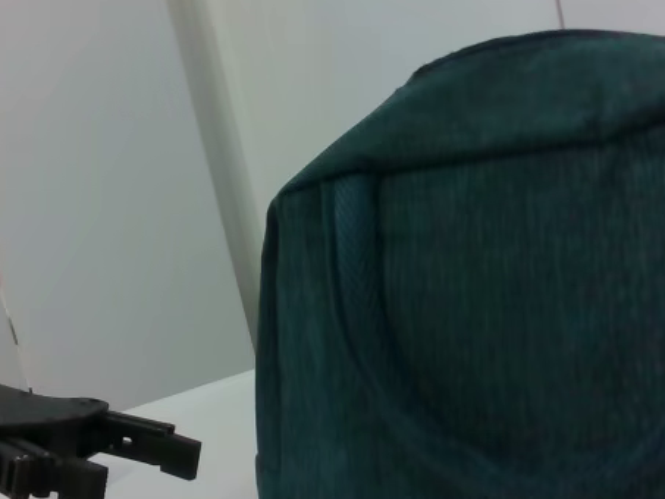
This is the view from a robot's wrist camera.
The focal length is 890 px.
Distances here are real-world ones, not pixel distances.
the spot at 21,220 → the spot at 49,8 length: 11.3 inches.
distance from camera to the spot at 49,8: 46.2 inches.
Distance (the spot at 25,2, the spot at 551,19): 29.9 inches.
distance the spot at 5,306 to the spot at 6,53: 13.8 inches.
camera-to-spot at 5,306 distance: 49.5 inches.
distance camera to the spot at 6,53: 46.3 inches.
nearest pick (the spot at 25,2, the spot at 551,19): The spot at 551,19.
